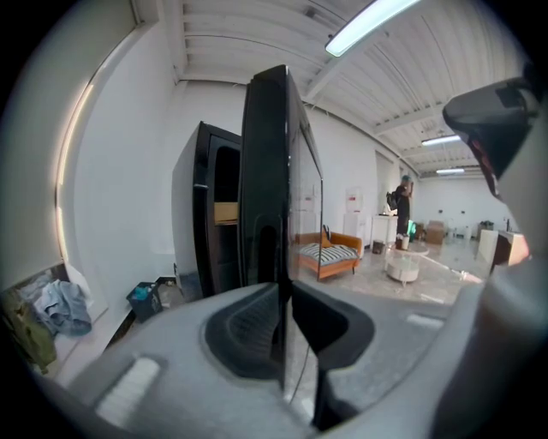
From the camera's viewpoint, the closer of the spot at column 399, row 230 and the open cabinet seen at column 210, row 207 is the open cabinet seen at column 210, row 207.
The spot at column 225, row 108 lies at roughly one hundred thirty-two centimetres from the camera.
The distance between the camera and the spot at column 165, row 210 comes out to one hundred nineteen centimetres.
The spot at column 379, row 219 is at a depth of two hundred thirty-six centimetres.
Measured from the camera, the spot at column 317, row 132 is one hundred eighty-four centimetres away.
The z-distance from the camera to the spot at column 363, row 260 is one hundred ninety-six centimetres.
A straight line from the open cabinet seen at column 210, row 207 to the spot at column 317, row 132 would be two hundred twenty-seven centimetres long.
